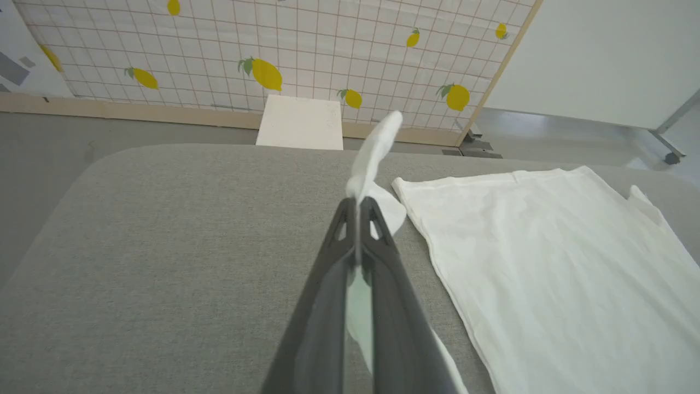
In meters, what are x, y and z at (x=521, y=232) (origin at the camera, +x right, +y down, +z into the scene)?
(0.207, 0.053, 0.319)

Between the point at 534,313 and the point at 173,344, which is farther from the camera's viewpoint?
the point at 534,313

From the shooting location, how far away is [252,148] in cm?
37.1

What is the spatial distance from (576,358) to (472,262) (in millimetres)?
120

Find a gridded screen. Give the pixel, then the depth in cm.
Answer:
(329, 39), 71.1 cm

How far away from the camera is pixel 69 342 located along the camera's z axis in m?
0.198

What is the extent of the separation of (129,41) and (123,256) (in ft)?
2.365

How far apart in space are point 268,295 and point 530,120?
4.841ft

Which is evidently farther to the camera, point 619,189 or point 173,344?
point 619,189

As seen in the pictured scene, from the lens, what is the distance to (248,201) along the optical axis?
0.999 ft

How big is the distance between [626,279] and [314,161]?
403 millimetres

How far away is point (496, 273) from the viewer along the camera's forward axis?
27.6 cm

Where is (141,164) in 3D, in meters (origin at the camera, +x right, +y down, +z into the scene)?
(-0.262, -0.030, 0.333)

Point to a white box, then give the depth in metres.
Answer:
(299, 123), 0.766 metres

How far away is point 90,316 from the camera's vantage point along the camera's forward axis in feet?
0.696

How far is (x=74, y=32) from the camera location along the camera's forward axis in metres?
0.645

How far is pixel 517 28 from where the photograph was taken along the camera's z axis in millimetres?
718

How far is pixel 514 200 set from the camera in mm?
357

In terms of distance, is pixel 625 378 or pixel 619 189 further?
pixel 619 189
